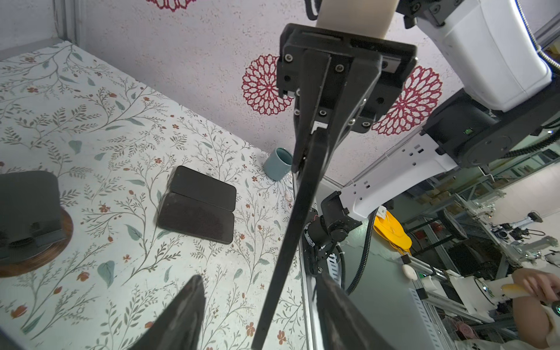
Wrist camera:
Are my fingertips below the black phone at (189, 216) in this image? Yes
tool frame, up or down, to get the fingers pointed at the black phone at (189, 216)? Down
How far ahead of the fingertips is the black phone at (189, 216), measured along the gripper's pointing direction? 246mm
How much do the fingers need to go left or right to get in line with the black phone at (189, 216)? Left: 139mm
